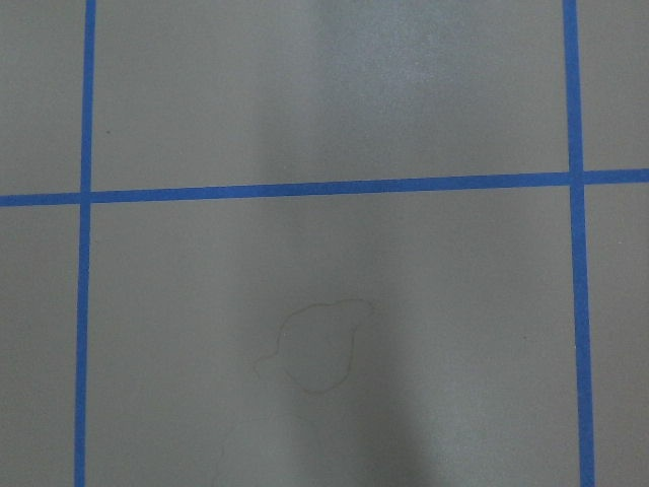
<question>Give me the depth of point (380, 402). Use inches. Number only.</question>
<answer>14.1</answer>
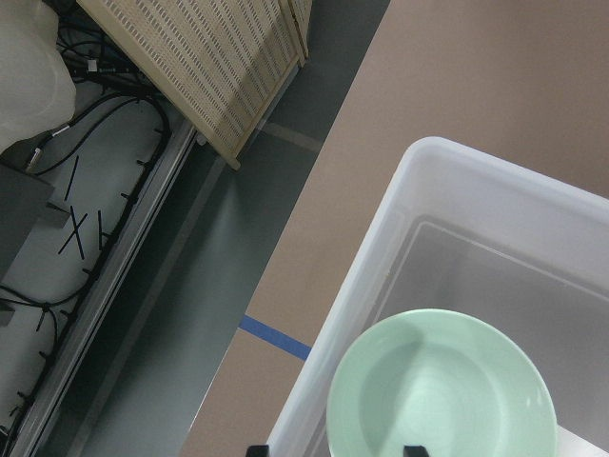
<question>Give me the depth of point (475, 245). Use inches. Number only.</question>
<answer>11.7</answer>
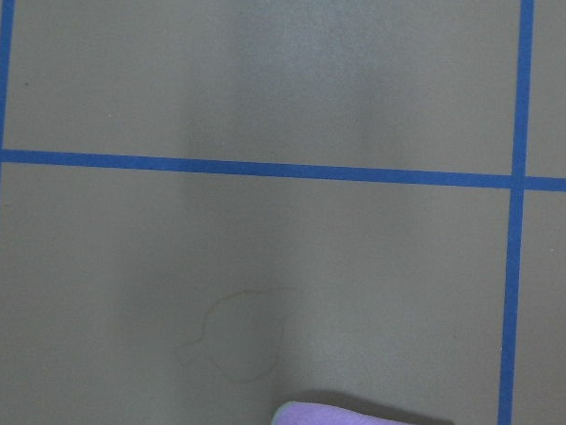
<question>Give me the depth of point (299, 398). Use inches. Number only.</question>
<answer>12.7</answer>
